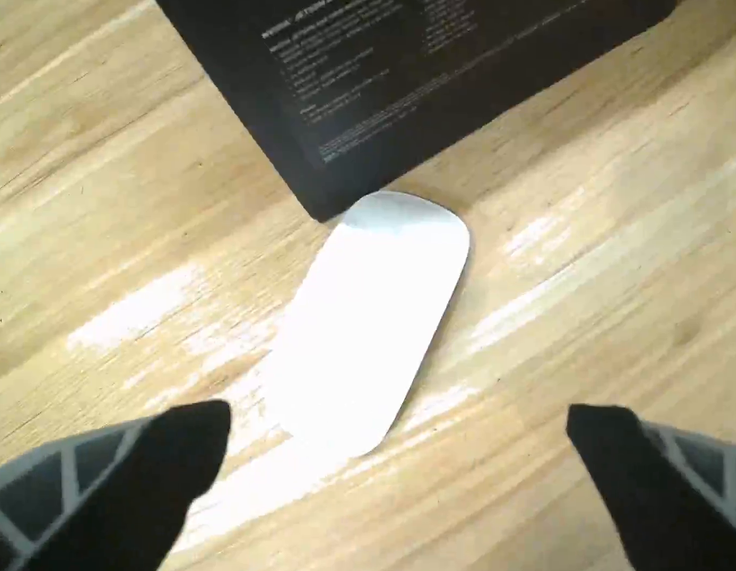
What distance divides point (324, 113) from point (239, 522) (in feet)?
0.539

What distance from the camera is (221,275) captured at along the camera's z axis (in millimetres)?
243

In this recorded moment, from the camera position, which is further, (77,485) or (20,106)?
(20,106)

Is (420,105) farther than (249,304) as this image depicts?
No

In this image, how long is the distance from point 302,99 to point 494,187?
0.353ft

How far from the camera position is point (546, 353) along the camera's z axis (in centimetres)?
21.0

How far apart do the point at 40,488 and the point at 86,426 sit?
0.603ft

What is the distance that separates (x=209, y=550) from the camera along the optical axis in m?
0.212

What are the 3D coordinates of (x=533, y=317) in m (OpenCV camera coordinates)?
(0.069, 0.013, 0.215)

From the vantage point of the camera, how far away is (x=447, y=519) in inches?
7.89

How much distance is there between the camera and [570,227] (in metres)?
0.222

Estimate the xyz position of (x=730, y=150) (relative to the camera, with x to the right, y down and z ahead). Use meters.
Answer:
(0.166, -0.062, 0.219)

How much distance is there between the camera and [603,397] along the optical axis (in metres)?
0.202

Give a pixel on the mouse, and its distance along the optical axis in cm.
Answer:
[368,323], 20.8 cm

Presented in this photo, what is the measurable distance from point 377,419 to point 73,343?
0.501ft

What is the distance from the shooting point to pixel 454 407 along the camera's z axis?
0.692ft

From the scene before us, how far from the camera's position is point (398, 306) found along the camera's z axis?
8.20 inches

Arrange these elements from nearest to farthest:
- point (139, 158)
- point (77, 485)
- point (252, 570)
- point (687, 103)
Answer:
point (77, 485)
point (252, 570)
point (687, 103)
point (139, 158)
